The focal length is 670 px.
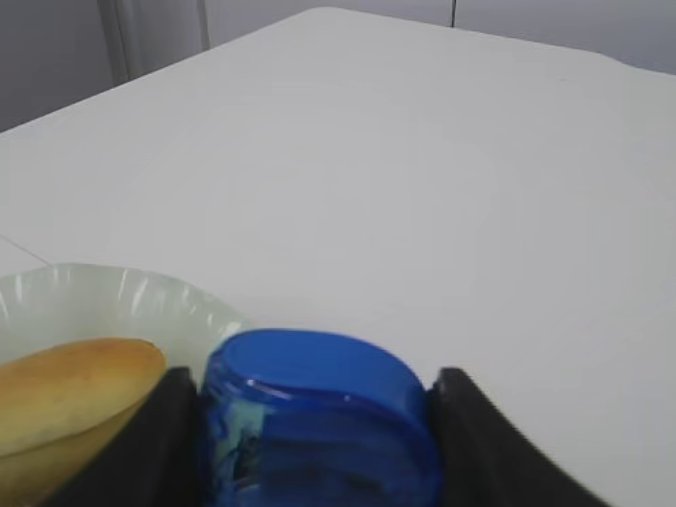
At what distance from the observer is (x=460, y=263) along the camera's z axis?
0.451 meters

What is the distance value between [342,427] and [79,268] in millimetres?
298

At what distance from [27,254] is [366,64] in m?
0.453

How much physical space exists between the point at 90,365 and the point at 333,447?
217 mm

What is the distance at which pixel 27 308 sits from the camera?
0.355 meters

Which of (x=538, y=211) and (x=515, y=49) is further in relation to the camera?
(x=515, y=49)

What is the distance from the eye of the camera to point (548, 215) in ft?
1.633

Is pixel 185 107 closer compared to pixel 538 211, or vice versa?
pixel 538 211

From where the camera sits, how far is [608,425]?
0.338 meters

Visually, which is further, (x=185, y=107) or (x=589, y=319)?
(x=185, y=107)

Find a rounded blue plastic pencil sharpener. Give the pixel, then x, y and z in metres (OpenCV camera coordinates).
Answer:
[318, 440], at (-0.003, 0.028, 0.102)

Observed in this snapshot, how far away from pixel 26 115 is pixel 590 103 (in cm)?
89.1

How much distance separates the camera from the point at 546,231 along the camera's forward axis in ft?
1.578

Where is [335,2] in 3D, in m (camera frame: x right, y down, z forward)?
(-0.004, -0.376, 1.000)

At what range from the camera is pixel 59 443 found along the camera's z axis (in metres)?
0.273

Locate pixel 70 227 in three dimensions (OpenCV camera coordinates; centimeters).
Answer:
(-20.0, -1.9, 49.7)

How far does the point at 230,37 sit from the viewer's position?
3.788 feet

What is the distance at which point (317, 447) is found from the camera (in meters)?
0.103
